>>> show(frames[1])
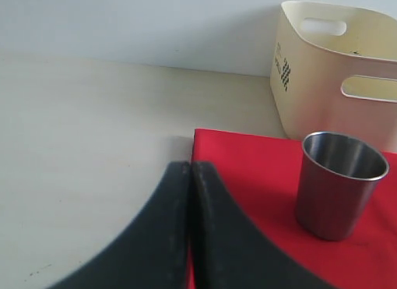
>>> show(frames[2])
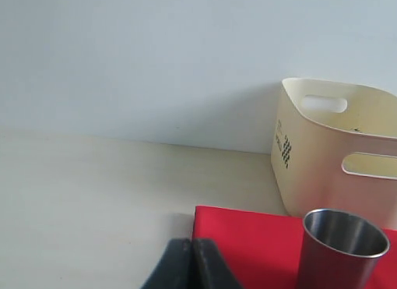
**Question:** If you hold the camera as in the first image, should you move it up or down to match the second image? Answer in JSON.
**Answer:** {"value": "up"}

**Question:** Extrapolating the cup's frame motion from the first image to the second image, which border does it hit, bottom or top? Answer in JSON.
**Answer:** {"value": "bottom"}

